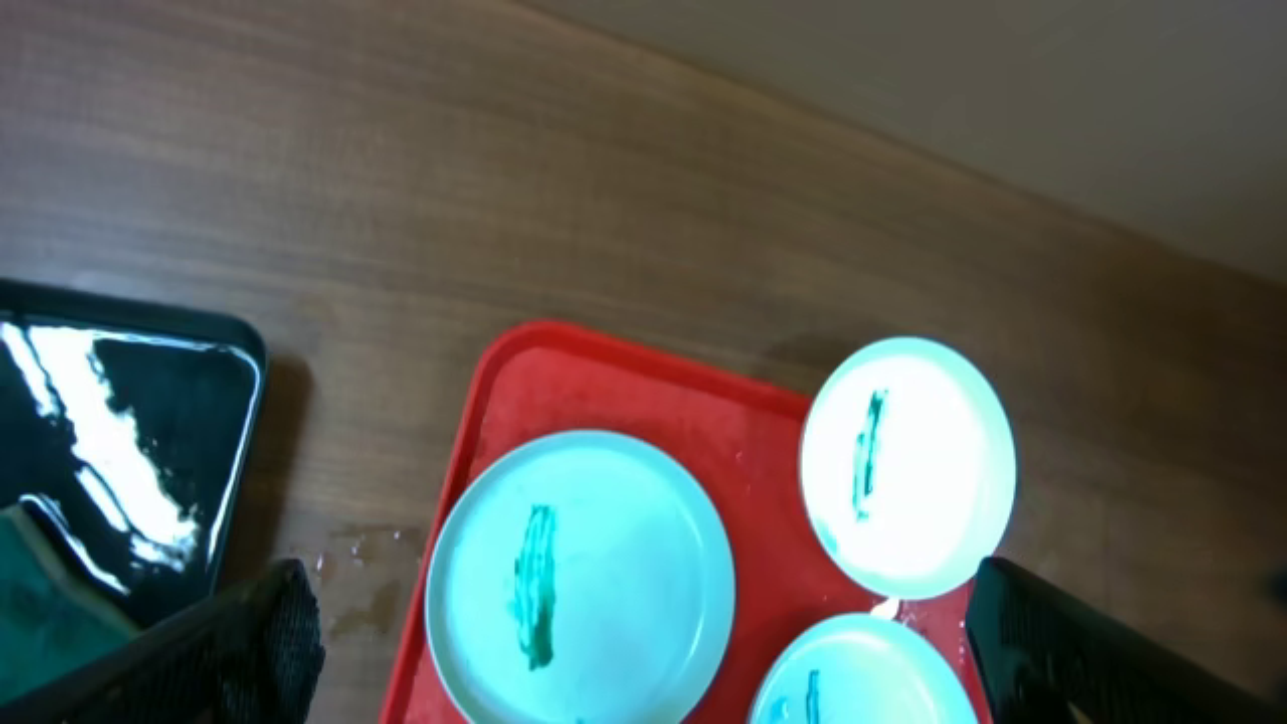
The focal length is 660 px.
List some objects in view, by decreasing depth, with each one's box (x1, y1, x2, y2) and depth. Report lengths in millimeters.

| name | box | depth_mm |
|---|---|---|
| white plate | [800, 338, 1016, 599] | 482 |
| red tray | [380, 322, 989, 724] | 455 |
| white plate | [750, 613, 977, 724] | 440 |
| white plate | [424, 430, 734, 722] | 396 |
| black tray | [0, 280, 267, 627] | 335 |

